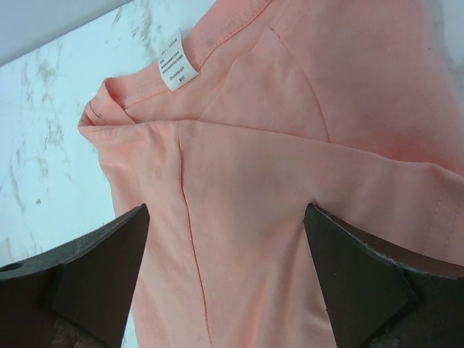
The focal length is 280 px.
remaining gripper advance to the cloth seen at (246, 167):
1 in
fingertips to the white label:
4 in
